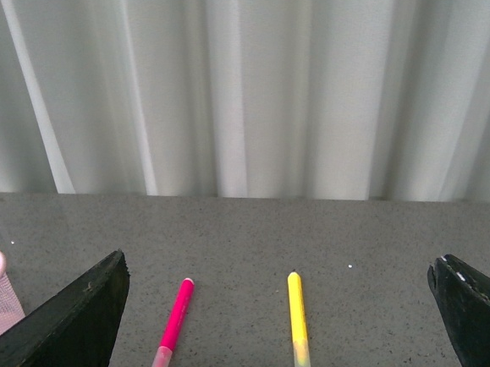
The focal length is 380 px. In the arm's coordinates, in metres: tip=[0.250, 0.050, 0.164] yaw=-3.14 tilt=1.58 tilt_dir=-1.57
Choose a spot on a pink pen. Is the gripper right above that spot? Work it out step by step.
Pink pen: pixel (167, 347)
Spot straight below the gripper: below the image
Gap right in the image ≈ -0.104 m
Gap up in the image ≈ 0.163 m
Image right, in the arm's axes = (cos(yaw), sin(yaw)) = (cos(-3.14), sin(-3.14)) = (-1.000, -0.002)
Image up, in the arm's axes = (-sin(yaw), cos(yaw)) = (0.002, -1.000)
Move = gap right · image right + gap up · image up = -0.104 · (-1.000, -0.002) + 0.163 · (0.002, -1.000) = (0.104, -0.163) m
Target = tip + move = (0.250, 0.050) + (0.104, -0.163) = (0.354, -0.113) m
Length of the move = √(0.104² + (-0.163)²) = 0.193 m
Lined up (within 0.02 m)? 0.193 ≥ 0.02, so no
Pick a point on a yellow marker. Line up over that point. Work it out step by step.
Yellow marker: pixel (300, 336)
Spot straight below the gripper: below the image
Gap right in the image ≈ 0.026 m
Gap up in the image ≈ 0.174 m
Image right, in the arm's axes = (cos(yaw), sin(yaw)) = (cos(-3.14), sin(-3.14)) = (-1.000, -0.002)
Image up, in the arm's axes = (-sin(yaw), cos(yaw)) = (0.002, -1.000)
Move = gap right · image right + gap up · image up = 0.026 · (-1.000, -0.002) + 0.174 · (0.002, -1.000) = (-0.026, -0.174) m
Target = tip + move = (0.250, 0.050) + (-0.026, -0.174) = (0.224, -0.124) m
Length of the move = √((-0.026)² + (-0.174)²) = 0.176 m
Lined up already (within 0.02 m)? 0.176 ≥ 0.02, so no
